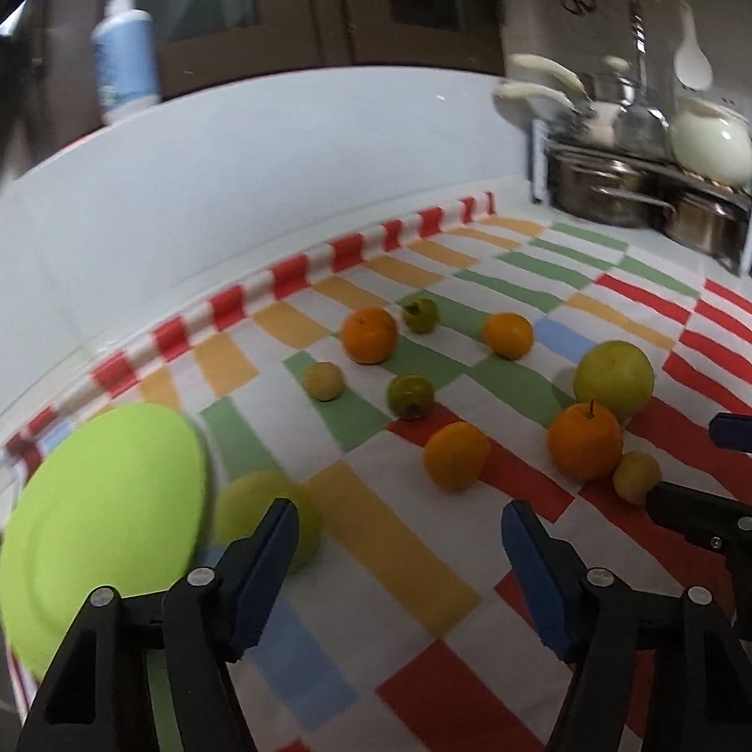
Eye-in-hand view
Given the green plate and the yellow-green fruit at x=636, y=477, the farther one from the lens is the green plate.
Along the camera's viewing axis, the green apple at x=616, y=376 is 17.9cm out.
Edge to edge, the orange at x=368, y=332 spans 4.0cm.
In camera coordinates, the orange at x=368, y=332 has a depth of 25.0cm.
